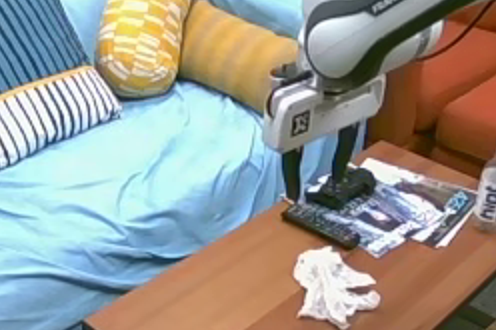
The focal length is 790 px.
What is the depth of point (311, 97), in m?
1.009
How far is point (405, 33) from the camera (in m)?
0.801
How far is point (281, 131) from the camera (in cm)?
100.2
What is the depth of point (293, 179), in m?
1.086
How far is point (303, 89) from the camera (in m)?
1.013
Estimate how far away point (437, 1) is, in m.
0.768
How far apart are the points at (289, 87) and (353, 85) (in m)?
0.143
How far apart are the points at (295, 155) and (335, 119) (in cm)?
7.3
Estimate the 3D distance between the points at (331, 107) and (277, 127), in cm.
9.4
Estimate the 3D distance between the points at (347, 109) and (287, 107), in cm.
11.8
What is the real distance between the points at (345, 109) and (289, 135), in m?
0.102
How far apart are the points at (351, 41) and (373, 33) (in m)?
0.026
